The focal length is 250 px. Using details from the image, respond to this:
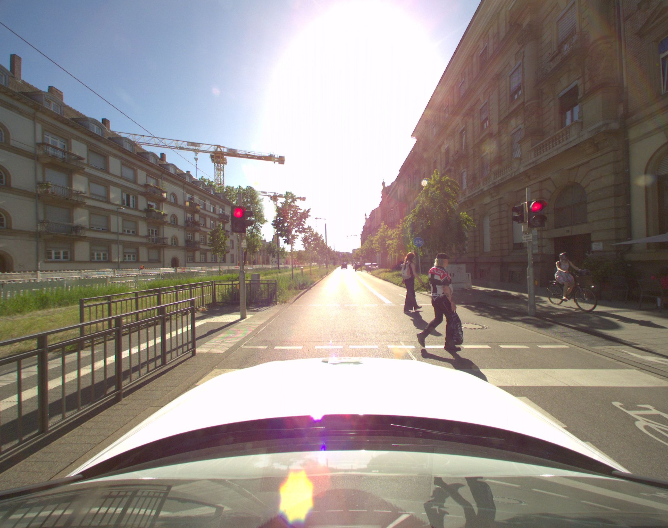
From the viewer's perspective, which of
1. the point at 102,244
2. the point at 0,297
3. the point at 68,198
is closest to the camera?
the point at 0,297

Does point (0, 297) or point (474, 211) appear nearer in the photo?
point (0, 297)

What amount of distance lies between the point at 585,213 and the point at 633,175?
231 centimetres

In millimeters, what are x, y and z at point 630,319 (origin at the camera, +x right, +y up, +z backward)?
(7085, -1369, -6064)

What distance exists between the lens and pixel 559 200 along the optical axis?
1258 cm

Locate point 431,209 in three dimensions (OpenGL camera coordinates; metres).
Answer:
(5.57, 3.17, -15.10)

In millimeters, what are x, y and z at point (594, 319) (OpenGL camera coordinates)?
(6407, -1416, -6257)

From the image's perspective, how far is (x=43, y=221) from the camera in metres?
21.0

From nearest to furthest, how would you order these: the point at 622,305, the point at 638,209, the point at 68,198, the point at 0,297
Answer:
the point at 622,305, the point at 638,209, the point at 0,297, the point at 68,198

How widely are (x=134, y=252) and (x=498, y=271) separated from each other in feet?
124

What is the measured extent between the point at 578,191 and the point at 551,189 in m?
1.18

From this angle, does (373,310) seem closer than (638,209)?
Yes

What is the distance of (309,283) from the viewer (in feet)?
52.0

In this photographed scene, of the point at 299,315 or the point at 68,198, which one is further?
the point at 68,198

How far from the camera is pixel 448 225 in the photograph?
49.2 ft

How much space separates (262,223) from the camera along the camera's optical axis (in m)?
65.5

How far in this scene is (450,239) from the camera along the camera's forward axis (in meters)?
14.7

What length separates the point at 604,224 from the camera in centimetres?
985

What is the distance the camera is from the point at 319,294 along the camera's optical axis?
1262 cm

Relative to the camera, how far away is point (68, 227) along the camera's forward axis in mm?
23025

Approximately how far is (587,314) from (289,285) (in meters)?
12.7

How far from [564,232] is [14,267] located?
1430 inches

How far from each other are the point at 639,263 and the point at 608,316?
4713 millimetres
